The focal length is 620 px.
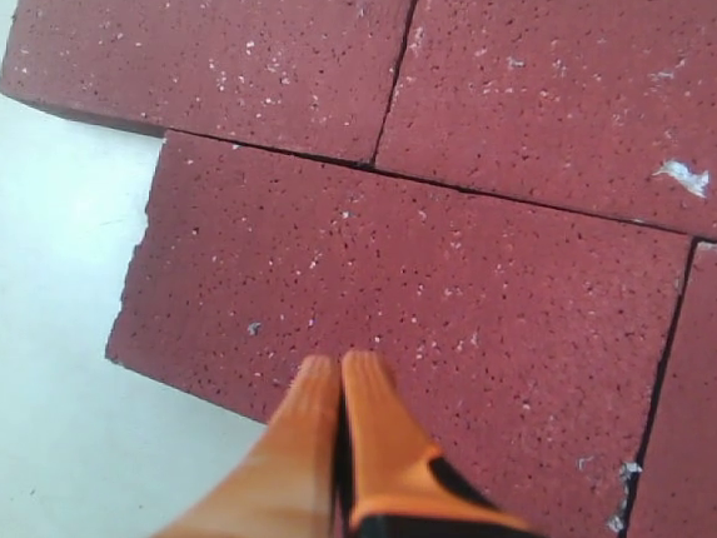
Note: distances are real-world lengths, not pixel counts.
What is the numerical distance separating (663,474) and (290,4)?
24.8 centimetres

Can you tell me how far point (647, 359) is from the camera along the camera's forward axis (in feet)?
0.741

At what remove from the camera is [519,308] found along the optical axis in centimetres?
24.2

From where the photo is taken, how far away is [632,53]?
0.764 ft

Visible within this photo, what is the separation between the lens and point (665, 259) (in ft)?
0.739

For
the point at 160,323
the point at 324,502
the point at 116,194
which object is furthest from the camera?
the point at 116,194

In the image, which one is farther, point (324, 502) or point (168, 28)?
point (168, 28)

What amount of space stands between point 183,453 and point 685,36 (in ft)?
1.015

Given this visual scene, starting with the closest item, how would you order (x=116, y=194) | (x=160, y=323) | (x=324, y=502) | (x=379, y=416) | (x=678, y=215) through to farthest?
1. (x=324, y=502)
2. (x=379, y=416)
3. (x=678, y=215)
4. (x=160, y=323)
5. (x=116, y=194)

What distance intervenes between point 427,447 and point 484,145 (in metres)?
0.186

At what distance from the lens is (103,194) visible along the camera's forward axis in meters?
0.377

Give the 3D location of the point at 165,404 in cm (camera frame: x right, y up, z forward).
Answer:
(-10.8, -7.6, 35.2)

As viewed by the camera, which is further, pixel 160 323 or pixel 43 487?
pixel 43 487

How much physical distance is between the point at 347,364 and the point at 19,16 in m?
0.346

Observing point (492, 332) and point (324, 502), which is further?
point (492, 332)

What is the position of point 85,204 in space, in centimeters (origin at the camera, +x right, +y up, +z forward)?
(-16.9, 4.0, 38.0)

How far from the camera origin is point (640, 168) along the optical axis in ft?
0.755

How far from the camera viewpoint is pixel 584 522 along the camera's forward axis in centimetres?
23.1

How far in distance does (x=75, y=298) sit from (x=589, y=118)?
306 millimetres

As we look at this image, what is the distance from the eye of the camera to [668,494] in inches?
8.71

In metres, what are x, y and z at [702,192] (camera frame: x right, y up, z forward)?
(0.122, 0.028, 0.223)

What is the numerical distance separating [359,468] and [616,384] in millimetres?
176

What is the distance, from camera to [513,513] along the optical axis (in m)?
0.239
